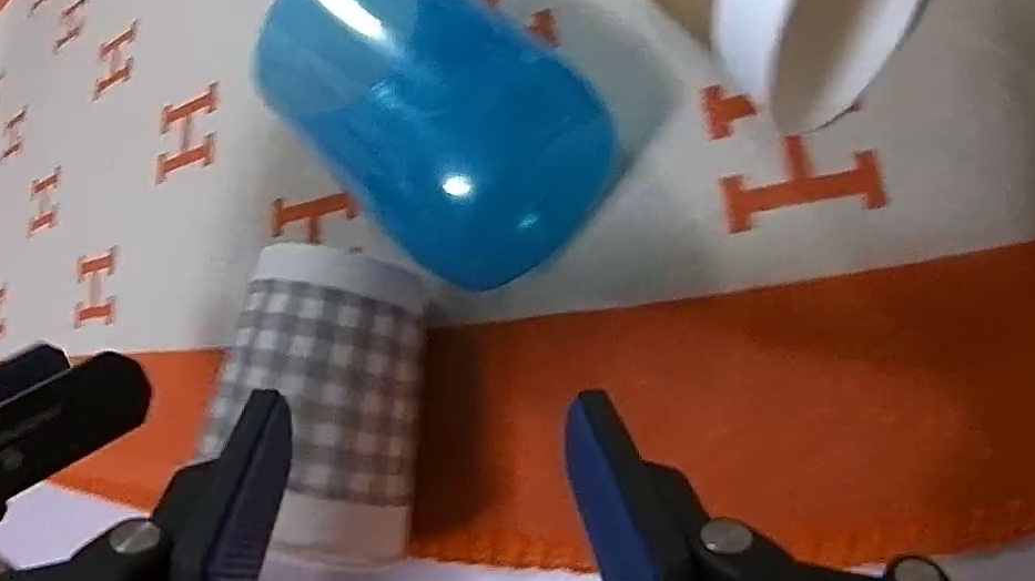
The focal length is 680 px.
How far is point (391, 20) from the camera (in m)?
0.177
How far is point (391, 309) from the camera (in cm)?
19.1
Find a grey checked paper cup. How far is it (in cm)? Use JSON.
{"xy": [328, 328], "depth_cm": 18.2}
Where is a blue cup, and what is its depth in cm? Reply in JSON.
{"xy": [465, 133], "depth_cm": 16.3}
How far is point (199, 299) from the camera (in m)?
0.290
